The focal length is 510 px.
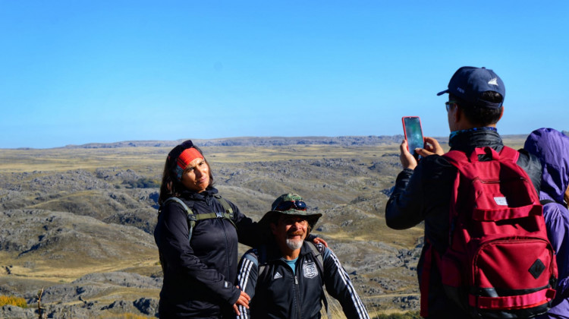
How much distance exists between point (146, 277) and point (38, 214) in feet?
58.0

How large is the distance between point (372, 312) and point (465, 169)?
11655mm

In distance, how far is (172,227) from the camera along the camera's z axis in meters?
3.31

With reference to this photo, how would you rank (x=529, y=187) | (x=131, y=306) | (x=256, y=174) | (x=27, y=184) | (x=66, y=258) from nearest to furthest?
(x=529, y=187) < (x=131, y=306) < (x=66, y=258) < (x=27, y=184) < (x=256, y=174)

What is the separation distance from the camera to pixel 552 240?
9.08 ft

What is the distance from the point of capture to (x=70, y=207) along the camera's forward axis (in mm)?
42500

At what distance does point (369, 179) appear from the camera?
74000 millimetres

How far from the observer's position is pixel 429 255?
254 centimetres

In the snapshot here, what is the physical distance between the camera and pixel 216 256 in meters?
3.44

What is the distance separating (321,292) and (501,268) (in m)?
1.65

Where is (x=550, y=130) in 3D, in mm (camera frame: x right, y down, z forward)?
(1640, -180, 3160)

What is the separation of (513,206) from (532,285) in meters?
0.36

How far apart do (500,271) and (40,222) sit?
37.1 metres

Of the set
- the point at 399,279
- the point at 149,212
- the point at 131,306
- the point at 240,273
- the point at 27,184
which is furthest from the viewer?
the point at 27,184

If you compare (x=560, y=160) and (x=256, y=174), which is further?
(x=256, y=174)

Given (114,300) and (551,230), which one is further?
(114,300)

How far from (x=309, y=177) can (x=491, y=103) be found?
245 feet

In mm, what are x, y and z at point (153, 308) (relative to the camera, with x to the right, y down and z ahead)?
(-3585, 4084, 14039)

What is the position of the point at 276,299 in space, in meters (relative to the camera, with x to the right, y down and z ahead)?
(-0.06, 0.97, 3.56)

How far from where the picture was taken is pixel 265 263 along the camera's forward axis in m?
3.63

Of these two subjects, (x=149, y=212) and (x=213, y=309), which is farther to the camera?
(x=149, y=212)

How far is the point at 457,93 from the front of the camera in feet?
8.72

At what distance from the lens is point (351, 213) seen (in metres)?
40.2
